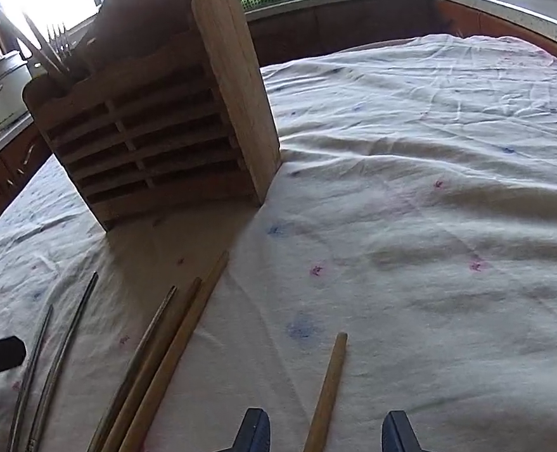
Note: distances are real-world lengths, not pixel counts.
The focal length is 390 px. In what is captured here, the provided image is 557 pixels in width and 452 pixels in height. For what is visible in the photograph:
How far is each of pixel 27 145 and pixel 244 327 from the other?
1458mm

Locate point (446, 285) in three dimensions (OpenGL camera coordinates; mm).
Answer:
(72, -24, -156)

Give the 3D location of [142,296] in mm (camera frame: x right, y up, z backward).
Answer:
(-77, -37, -210)

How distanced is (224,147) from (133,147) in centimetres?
6.3

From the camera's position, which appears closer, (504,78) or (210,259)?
(210,259)

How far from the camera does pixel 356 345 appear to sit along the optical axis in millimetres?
145

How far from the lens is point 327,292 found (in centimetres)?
17.2

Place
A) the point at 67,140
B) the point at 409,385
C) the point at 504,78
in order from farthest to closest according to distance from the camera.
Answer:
the point at 504,78 > the point at 67,140 > the point at 409,385

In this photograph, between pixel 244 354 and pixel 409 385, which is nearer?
pixel 409 385

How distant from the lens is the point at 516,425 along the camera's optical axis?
0.098 m

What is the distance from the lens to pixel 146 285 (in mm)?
217

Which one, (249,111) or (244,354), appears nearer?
(244,354)

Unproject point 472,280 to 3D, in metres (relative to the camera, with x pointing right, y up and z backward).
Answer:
(0.084, -0.021, -0.153)

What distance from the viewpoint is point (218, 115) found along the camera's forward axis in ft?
0.706

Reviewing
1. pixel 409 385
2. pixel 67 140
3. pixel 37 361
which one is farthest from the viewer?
pixel 67 140

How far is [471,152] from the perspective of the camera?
0.228m

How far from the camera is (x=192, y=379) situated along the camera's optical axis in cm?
15.5

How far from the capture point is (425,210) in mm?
197

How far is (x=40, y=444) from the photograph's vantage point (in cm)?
14.9

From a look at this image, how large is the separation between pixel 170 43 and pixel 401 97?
22.1cm

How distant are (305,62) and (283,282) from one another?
39.1 cm

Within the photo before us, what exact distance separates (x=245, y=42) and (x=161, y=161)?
9.2 cm

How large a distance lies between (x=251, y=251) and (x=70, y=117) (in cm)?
15.8
